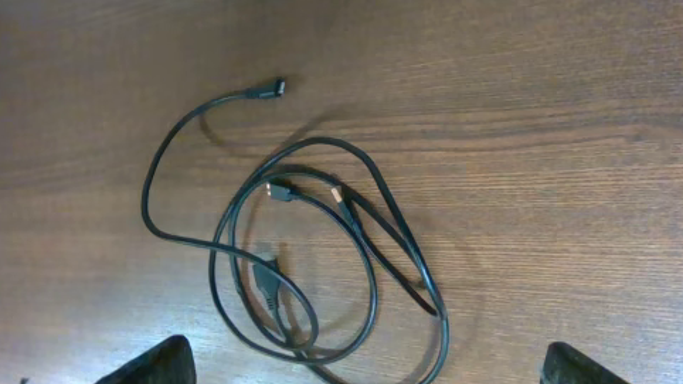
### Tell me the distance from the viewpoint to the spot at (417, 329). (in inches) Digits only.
13.9

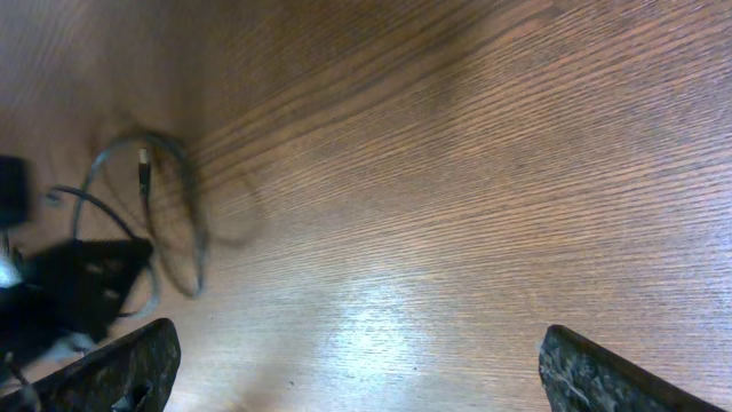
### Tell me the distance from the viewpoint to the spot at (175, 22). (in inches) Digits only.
9.7

